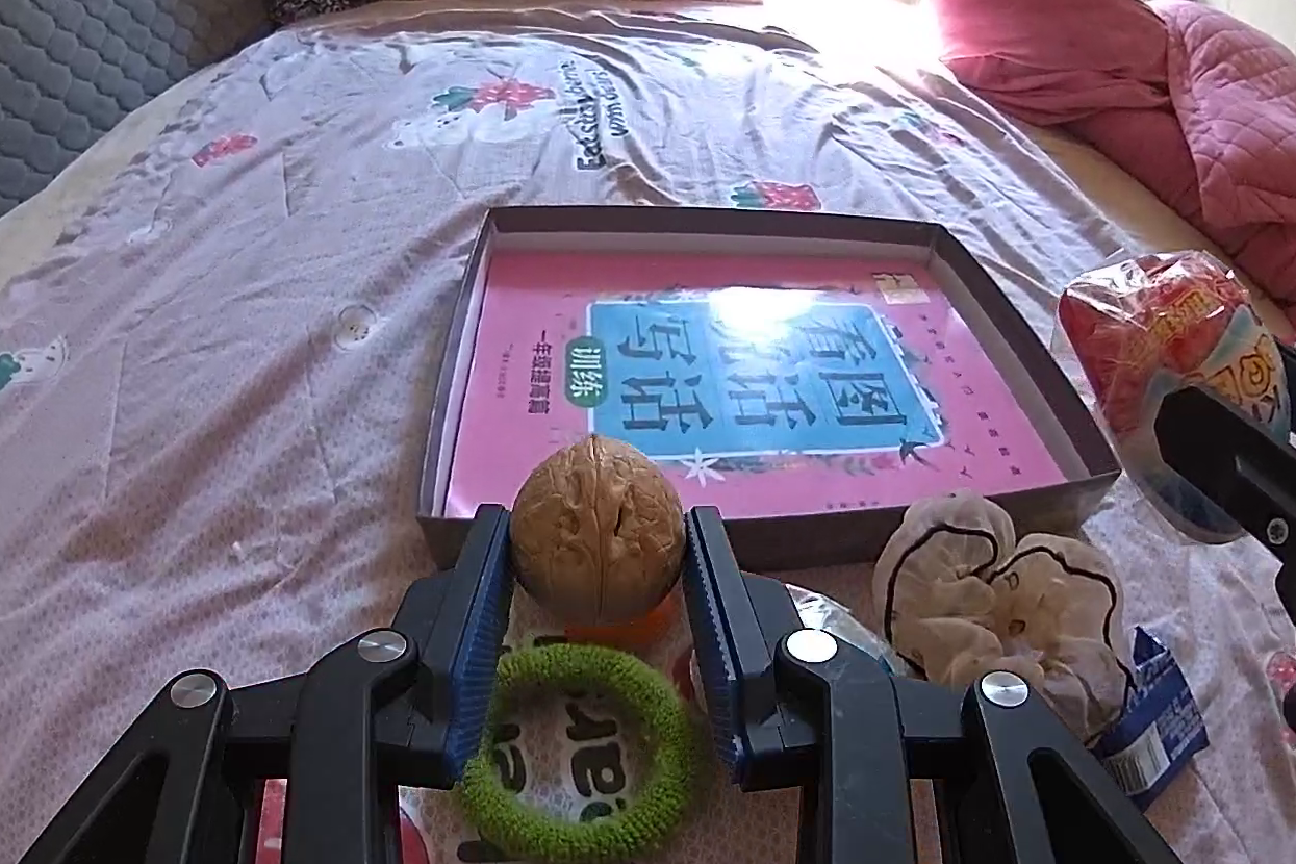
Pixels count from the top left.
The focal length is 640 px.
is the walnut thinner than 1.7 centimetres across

No

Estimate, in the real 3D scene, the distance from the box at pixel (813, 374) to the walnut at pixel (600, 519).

Around 24 centimetres

